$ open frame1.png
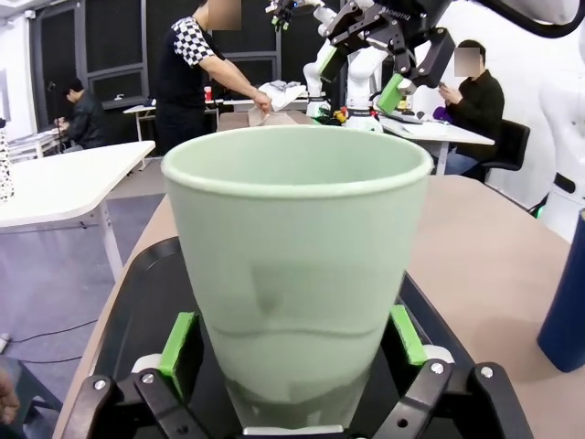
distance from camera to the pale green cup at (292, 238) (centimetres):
6.8
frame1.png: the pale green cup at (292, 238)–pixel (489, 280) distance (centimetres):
32.0
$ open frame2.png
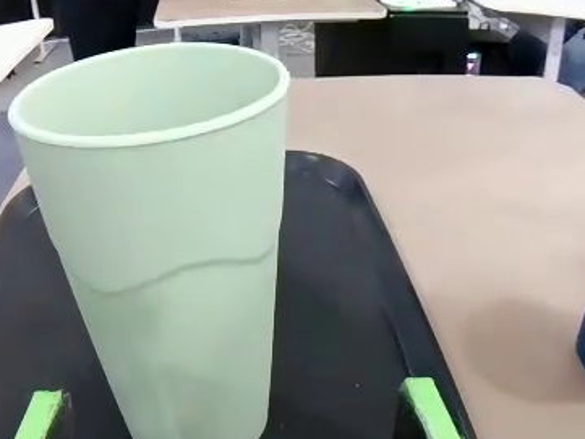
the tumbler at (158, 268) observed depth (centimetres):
16.5
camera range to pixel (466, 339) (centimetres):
30.7
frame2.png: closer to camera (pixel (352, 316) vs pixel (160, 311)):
pixel (160, 311)
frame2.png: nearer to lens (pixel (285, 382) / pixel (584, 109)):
pixel (285, 382)
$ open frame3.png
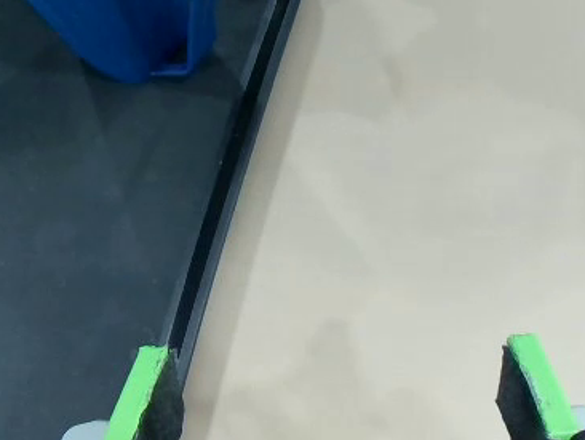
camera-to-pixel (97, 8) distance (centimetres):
21.3
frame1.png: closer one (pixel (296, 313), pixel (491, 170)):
pixel (296, 313)
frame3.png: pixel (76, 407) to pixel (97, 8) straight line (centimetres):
16.9
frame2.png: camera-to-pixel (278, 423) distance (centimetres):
25.8
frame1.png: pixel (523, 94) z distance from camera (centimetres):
241.5
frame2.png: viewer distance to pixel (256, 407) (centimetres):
23.4
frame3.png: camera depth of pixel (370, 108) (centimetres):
27.0
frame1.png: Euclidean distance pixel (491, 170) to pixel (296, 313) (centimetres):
374.9
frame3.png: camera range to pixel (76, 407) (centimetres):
23.7
